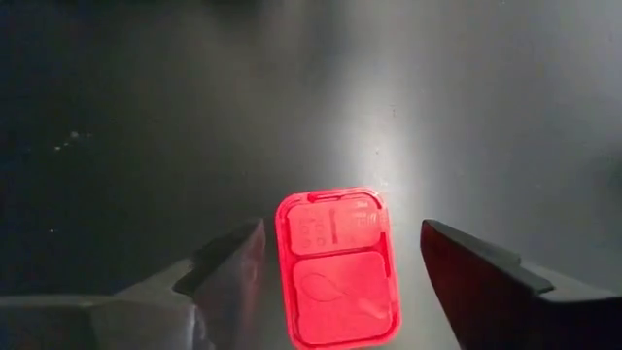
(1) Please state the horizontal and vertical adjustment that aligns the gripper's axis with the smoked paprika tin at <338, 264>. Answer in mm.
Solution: 1 millimetre to the left, 20 millimetres down.
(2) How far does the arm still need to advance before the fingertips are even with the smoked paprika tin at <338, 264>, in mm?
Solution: 8 millimetres.
